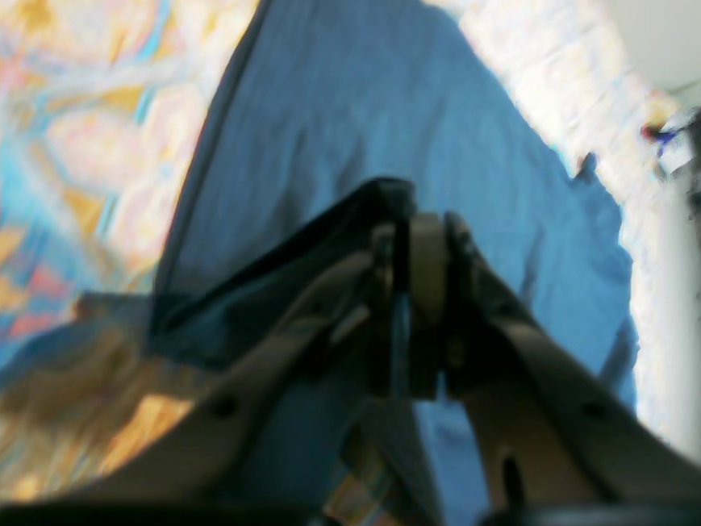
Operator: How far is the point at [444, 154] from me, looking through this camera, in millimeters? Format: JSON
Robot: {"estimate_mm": 358}
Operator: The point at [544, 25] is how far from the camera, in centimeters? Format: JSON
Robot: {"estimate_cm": 54.1}
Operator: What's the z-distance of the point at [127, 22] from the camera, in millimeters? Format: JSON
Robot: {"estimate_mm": 217}
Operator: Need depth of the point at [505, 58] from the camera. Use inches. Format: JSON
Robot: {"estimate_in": 18.0}
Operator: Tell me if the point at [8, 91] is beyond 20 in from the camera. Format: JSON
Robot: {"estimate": false}
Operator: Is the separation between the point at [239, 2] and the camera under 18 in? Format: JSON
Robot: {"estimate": true}
